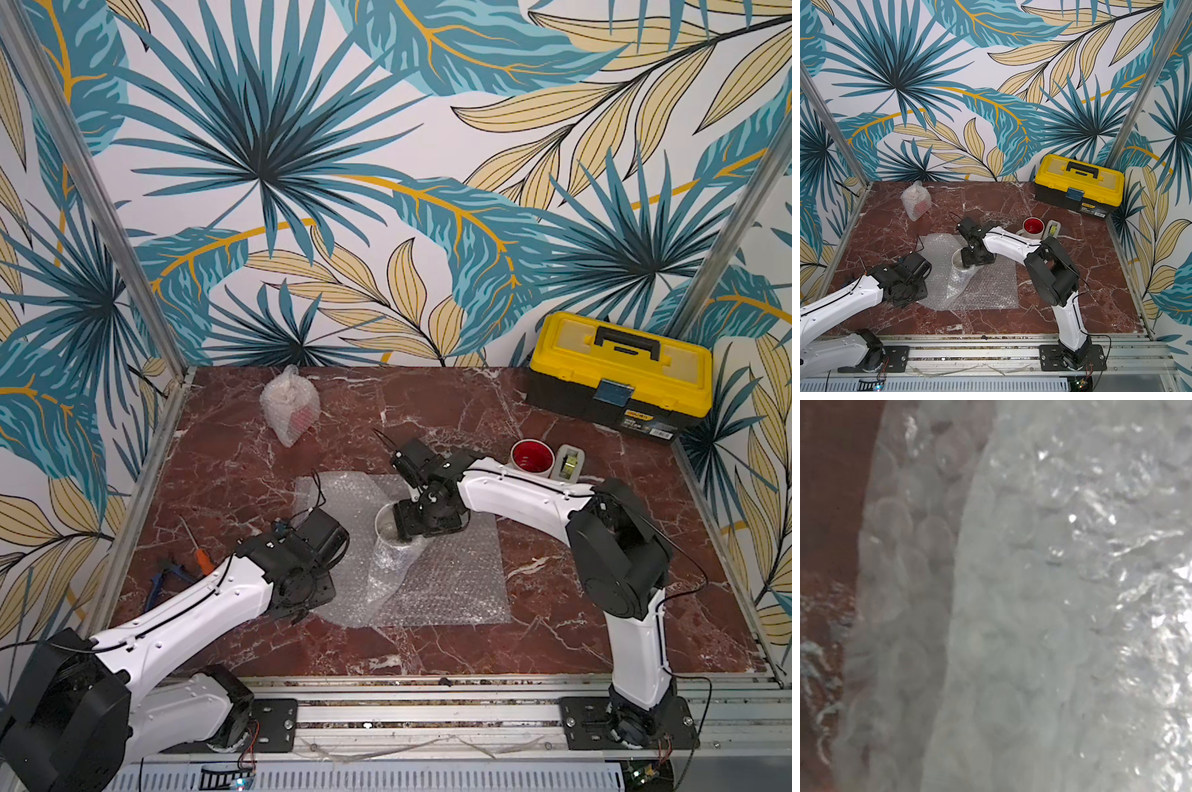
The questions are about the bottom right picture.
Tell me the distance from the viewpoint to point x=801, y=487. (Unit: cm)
11.3 cm.
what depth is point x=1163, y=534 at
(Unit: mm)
112 mm, roughly.
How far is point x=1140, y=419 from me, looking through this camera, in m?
0.108 m or so.
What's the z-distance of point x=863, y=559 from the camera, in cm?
About 11.6 cm.
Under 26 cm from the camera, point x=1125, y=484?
Yes.
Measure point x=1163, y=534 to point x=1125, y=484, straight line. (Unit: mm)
About 14 mm.
